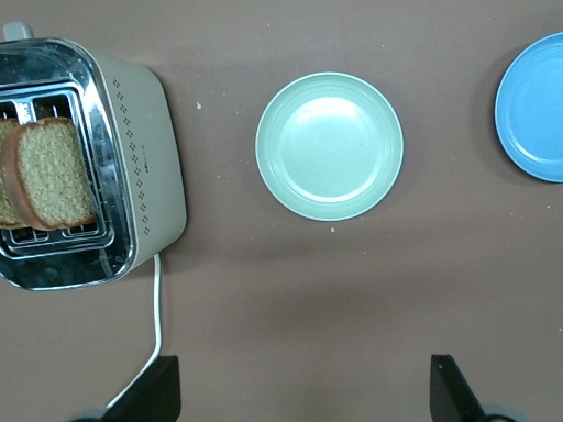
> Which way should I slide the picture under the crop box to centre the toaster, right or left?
right
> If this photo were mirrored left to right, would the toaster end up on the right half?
yes
